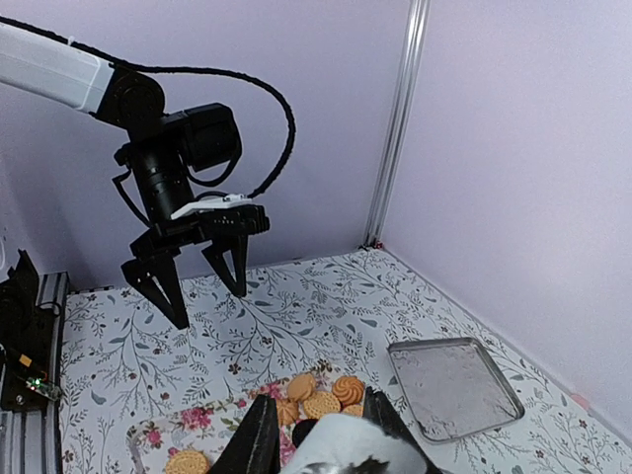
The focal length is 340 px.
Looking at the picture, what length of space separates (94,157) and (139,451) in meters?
0.460

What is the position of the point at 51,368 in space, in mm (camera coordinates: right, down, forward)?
(-359, 180, 332)

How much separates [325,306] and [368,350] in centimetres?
12.1

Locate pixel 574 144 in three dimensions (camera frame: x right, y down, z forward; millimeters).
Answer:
(423, -149, 428)

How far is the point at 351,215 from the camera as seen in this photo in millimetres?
832

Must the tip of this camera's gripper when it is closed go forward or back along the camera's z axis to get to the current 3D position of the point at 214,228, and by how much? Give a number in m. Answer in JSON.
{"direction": "forward", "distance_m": 0.205}

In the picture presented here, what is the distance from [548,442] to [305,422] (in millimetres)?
358

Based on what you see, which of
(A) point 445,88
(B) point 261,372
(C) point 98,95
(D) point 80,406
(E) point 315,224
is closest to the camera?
(C) point 98,95

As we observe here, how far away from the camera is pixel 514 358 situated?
508 millimetres

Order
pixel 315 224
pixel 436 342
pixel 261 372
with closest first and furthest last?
pixel 261 372, pixel 436 342, pixel 315 224

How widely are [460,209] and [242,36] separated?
53.9 centimetres

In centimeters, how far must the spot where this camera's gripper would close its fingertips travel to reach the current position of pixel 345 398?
33.7

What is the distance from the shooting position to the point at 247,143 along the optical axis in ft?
2.015

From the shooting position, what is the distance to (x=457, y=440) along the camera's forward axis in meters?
0.357

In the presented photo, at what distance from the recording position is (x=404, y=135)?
2.492ft

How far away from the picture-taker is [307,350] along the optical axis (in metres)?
0.486

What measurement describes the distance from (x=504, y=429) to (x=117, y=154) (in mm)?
610

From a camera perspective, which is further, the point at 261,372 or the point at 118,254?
the point at 118,254

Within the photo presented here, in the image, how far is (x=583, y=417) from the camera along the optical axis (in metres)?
0.378

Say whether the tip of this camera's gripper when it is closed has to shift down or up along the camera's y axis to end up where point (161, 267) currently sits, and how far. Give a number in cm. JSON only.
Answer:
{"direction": "up", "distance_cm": 2.4}

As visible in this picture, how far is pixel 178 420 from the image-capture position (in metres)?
0.327

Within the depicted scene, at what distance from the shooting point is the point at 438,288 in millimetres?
722

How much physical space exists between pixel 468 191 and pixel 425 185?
4.63 inches

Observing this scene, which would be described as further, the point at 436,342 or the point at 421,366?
the point at 436,342

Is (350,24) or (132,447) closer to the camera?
(132,447)

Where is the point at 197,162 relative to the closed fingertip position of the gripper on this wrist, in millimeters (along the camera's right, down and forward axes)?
(-133, -132, 256)

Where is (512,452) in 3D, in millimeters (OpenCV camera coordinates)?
(262, 292, 334)
